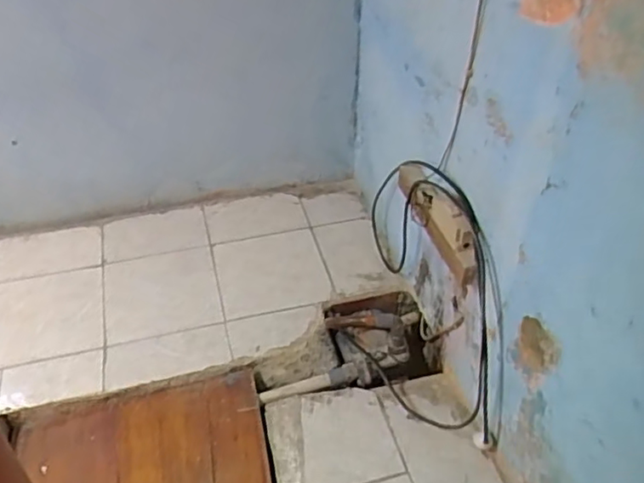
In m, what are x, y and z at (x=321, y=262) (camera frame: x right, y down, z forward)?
(-0.002, 0.059, 1.706)

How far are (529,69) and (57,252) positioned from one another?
146.3 cm

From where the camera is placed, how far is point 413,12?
4.278 feet

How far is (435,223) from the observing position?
1.269 m

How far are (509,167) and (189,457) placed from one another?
2.933 feet

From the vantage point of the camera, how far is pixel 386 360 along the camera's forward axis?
1400mm

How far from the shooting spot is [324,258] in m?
1.709

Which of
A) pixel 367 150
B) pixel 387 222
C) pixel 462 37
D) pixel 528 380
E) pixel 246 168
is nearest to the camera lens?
pixel 528 380

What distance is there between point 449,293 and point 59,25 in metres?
1.243

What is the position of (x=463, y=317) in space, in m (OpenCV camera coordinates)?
(0.300, 0.162, 1.287)

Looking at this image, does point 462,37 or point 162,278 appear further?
point 162,278

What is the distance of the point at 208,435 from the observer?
1.340 metres

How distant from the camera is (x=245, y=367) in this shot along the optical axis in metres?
1.468

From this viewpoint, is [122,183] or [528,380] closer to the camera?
[528,380]

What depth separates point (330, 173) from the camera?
1933 mm

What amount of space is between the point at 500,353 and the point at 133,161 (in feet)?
4.098

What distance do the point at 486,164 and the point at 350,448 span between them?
0.666 meters

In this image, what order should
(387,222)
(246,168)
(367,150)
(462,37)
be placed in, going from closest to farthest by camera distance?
(462,37)
(387,222)
(367,150)
(246,168)

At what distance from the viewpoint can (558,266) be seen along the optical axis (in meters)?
0.923

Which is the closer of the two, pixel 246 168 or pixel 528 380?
pixel 528 380

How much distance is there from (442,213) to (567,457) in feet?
1.625

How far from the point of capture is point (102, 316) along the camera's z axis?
1.605 meters

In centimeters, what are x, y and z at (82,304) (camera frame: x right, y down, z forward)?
(-65.1, 17.0, 164.8)
